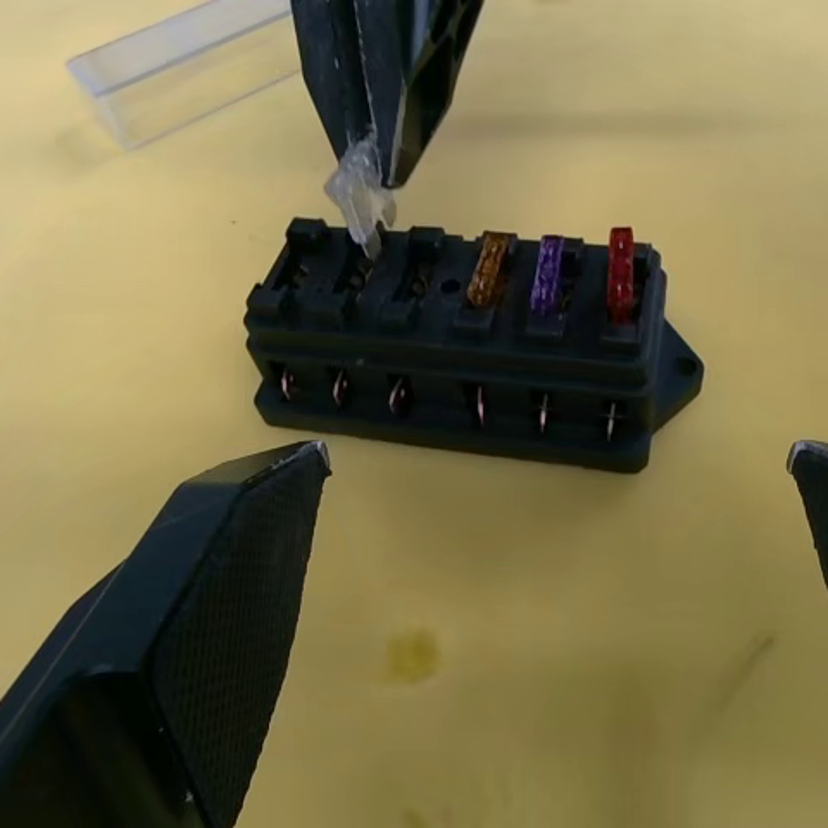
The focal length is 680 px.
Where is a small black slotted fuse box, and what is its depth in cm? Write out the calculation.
Location: (499, 344)
Endpoints: (247, 301), (699, 360)
Apparent span = sqrt((699 - 247)^2 + (360 - 301)^2) = 456 px
Real span: about 10.2 cm
Depth = focal length * real span / apparent span = 680 * 10.2 / 456 = 15.2 cm
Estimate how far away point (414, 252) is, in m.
0.155
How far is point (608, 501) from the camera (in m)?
0.147
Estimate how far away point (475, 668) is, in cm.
12.7
